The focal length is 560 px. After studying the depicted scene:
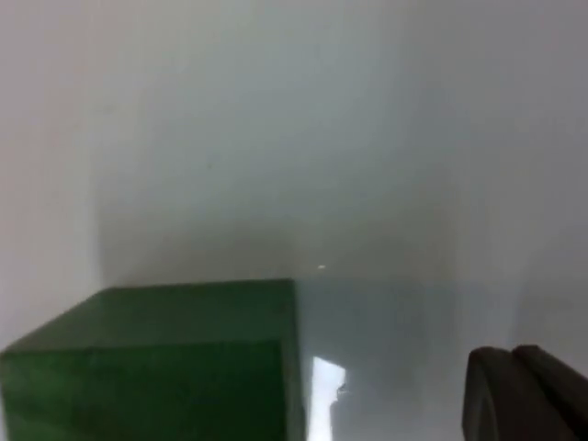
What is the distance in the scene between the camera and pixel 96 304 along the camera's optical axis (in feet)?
0.433

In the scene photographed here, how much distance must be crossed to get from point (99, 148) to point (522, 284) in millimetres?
112

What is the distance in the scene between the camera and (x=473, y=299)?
0.141m

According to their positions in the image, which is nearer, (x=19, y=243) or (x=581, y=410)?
(x=581, y=410)

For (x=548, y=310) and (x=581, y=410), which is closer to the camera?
(x=581, y=410)

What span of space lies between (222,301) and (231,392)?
0.034 metres

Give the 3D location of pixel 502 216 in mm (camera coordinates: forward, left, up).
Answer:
(138, -51, 5)

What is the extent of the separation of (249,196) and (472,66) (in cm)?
6.2

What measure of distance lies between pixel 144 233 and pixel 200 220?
0.015m

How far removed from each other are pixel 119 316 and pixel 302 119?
0.209 feet

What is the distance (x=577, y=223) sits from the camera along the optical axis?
137 mm

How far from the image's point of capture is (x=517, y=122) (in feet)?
0.444

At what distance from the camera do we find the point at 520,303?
14.0 centimetres

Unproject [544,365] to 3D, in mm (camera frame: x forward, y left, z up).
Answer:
(107, -47, -24)

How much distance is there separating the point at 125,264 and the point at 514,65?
109mm

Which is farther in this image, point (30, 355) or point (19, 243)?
point (19, 243)

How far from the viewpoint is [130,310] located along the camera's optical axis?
0.406 ft

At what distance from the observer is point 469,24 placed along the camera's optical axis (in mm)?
134

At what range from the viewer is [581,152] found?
13.5 centimetres

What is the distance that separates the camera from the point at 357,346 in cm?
14.5

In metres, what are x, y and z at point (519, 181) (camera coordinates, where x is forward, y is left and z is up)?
(0.137, -0.055, 0.013)
